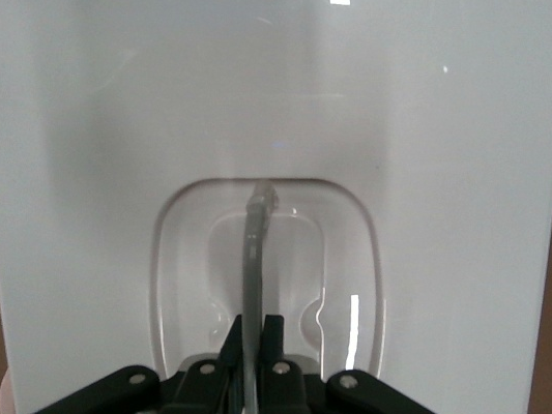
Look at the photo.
What is the depth value of the point at (430, 176)? Give it in cm.
Answer: 15.2 cm.
What is the depth value of the point at (521, 109)? Give it in cm.
Answer: 14.3 cm.
What is the depth value of the point at (386, 56)? Give it in cm.
Answer: 14.3 cm.
What is the depth value of the point at (29, 318)? Give it in cm.
Answer: 16.7 cm.
What is the depth value of the point at (144, 214)? Give it in cm.
Answer: 16.4 cm.
What is the depth value of the point at (73, 361)? Give it in cm.
Answer: 17.1 cm.
How far into the scene is the point at (314, 231), counting from the camera? Give it in cm.
Answer: 16.1 cm.
